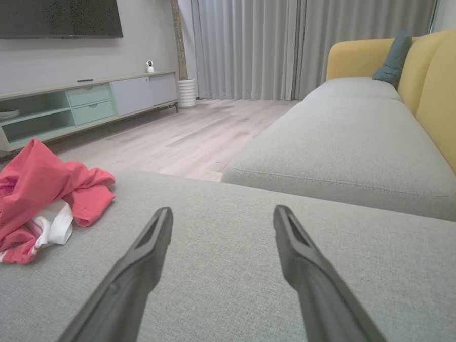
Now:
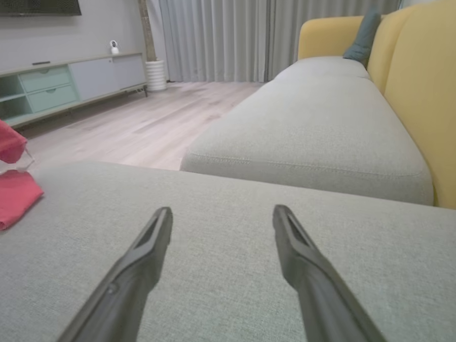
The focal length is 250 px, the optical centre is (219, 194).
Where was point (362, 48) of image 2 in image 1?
[392, 70]
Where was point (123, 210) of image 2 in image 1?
[188, 215]
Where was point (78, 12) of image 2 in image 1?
[120, 35]
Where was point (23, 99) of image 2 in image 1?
[68, 112]
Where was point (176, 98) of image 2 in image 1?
[205, 114]
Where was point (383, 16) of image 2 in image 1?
[414, 39]
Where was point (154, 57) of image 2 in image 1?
[186, 76]
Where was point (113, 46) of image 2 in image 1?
[149, 65]
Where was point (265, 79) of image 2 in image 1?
[292, 98]
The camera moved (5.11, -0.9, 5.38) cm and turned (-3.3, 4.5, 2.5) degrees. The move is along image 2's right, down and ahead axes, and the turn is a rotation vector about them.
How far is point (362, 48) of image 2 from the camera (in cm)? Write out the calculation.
Match in image 1: (392, 70)
Lens distortion: small
With the camera's turn undone = (392, 70) rotated by (3.3, -4.5, -2.5) degrees = (363, 51)
Shift in y = 51 - 48 = 3 px, too small to triangulate
Depth by eye: about 187.3 cm
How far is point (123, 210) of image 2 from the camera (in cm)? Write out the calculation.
Match in image 1: (188, 215)
Lens distortion: small
With the camera's turn undone = (188, 215) rotated by (3.3, -4.5, -2.5) degrees = (169, 203)
Shift in x = 169 - 123 = 46 px
Pixels from centre = 169 - 219 = -50 px
Depth = (focal length * move right - pixels from centre * move ahead) / shift = (250 * 5.11 - (-50) * 5.38) / 46 = (1277.5 - (-269)) / 46 = 1546.5 / 46 = 33.6 cm
